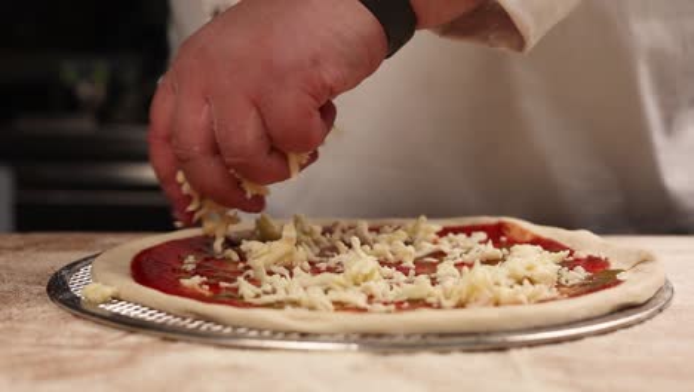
Input: Determine the distance from point x=246, y=146 to the perforated metal pizza pan located at x=300, y=340. (in centimetres)
Output: Just about 16.1 cm.
Input: Is point x=267, y=265 or is the perforated metal pizza pan the farther one from the camera?
Output: It would be point x=267, y=265.
Input: How far apart, point to point, are point x=203, y=94 and the raw pizza dough located at x=412, y=319, in centimetres?
Output: approx 20.8 cm
Input: Which is nearer to us in this shot, point x=203, y=94 or point x=384, y=321?
Output: Point x=384, y=321, it seems.
Input: Point x=267, y=265 and point x=384, y=321: distance, in centimetres?
Output: My estimate is 16.2 cm.
